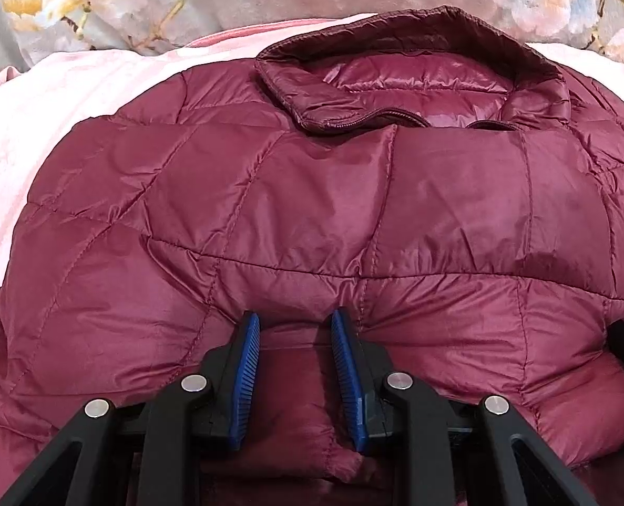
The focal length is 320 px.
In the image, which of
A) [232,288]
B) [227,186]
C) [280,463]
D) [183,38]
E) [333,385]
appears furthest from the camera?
[183,38]

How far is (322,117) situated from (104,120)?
161mm

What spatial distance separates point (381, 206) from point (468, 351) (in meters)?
0.066

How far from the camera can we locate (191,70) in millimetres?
232

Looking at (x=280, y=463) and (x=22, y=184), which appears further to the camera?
(x=22, y=184)

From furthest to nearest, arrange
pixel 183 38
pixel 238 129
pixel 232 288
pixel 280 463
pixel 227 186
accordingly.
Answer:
pixel 183 38, pixel 238 129, pixel 227 186, pixel 232 288, pixel 280 463

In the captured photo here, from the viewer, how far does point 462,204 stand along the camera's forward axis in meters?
0.123

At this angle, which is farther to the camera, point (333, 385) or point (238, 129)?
point (238, 129)

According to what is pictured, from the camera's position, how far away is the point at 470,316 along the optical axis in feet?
0.348

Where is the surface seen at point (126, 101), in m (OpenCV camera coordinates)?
(-0.185, -0.152, 0.262)

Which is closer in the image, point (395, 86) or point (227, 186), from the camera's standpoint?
point (227, 186)

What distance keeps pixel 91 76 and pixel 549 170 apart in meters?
0.446

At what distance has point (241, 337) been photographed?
9.6 cm

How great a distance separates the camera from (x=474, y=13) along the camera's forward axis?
11.75 inches

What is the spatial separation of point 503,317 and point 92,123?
0.275 meters

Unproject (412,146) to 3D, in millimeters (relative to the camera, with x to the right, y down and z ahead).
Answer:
(49, -50, 145)

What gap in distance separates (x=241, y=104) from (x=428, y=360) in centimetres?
19.7

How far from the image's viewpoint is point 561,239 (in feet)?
0.374

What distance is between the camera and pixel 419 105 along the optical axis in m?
0.200

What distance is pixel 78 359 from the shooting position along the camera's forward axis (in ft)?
0.321

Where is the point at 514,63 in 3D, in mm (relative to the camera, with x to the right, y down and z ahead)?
(167, -151, 193)

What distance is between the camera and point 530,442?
0.051 m

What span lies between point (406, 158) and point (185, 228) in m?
0.103
